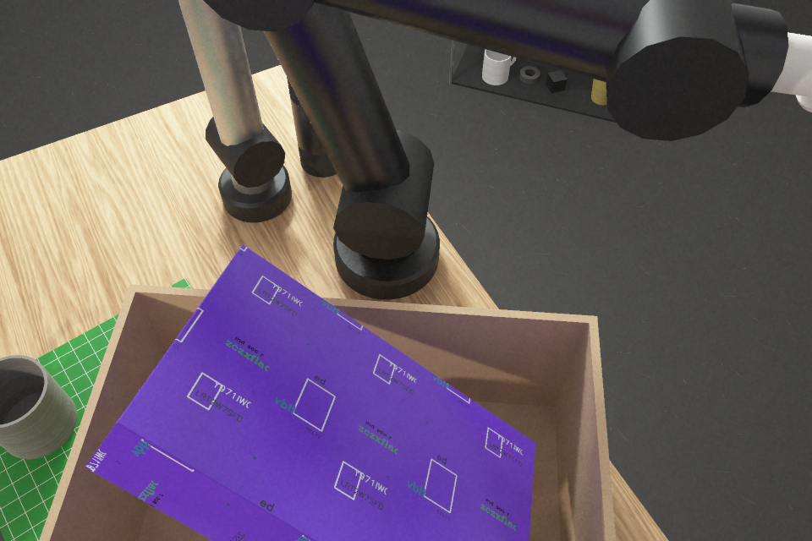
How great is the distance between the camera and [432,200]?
1.988 meters

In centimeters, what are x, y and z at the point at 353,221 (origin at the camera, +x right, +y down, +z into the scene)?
(-5.2, -4.8, 73.0)

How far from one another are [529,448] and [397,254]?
0.255 m

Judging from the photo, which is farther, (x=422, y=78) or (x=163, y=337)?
(x=422, y=78)

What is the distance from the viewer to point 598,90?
215.2cm

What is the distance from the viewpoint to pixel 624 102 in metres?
0.516

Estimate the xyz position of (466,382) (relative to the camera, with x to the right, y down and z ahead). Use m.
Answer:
(0.059, 0.110, 0.720)

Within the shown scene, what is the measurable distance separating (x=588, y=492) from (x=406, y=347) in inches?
7.91

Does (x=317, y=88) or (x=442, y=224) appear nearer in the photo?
(x=317, y=88)

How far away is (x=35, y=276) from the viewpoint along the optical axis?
842mm

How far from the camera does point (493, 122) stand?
7.087 feet

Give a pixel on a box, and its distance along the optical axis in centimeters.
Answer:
(311, 429), 48.1 centimeters

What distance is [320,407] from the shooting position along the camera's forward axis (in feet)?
1.633

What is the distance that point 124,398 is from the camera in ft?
2.035

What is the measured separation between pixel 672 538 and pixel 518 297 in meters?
0.636

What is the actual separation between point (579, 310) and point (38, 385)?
131.5 centimetres

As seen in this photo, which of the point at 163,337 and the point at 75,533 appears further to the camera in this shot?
the point at 163,337

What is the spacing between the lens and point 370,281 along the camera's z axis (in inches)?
31.52
